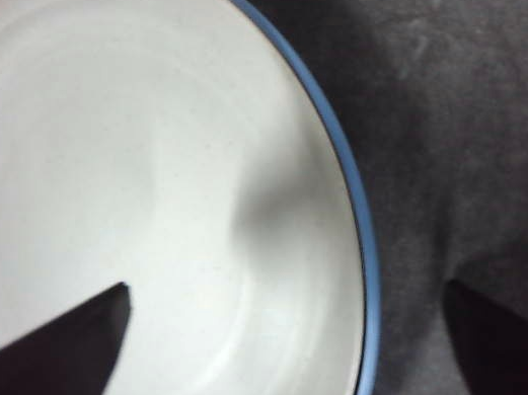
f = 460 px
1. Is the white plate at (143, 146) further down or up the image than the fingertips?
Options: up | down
up
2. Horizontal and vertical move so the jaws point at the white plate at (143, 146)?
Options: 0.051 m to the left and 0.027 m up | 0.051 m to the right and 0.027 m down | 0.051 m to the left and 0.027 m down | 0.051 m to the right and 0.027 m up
0.051 m to the left and 0.027 m up
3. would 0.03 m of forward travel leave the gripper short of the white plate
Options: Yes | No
Yes
